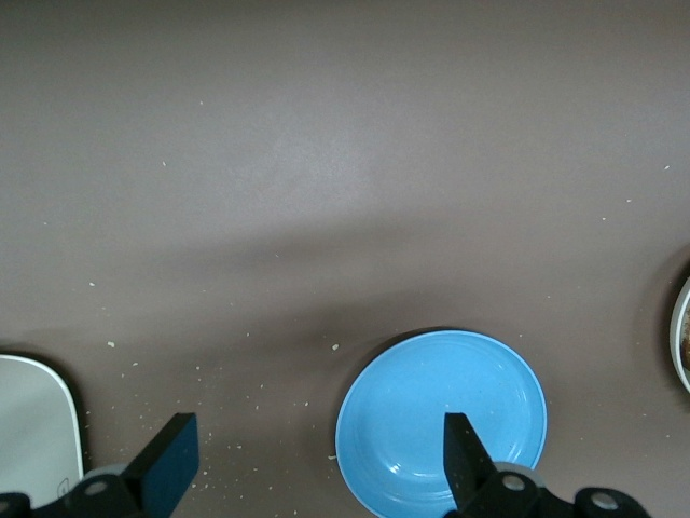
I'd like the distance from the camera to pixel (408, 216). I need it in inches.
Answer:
The camera is 14.7 inches from pixel (408, 216).
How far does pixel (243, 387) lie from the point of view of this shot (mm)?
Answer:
Approximately 383 millimetres.
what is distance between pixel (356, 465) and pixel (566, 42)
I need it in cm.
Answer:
Close to 42.6 centimetres.
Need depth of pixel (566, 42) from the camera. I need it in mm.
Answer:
Its depth is about 364 millimetres.
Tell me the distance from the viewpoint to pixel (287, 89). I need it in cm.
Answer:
Roughly 34.8 centimetres.
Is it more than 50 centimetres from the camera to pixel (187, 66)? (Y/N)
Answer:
N
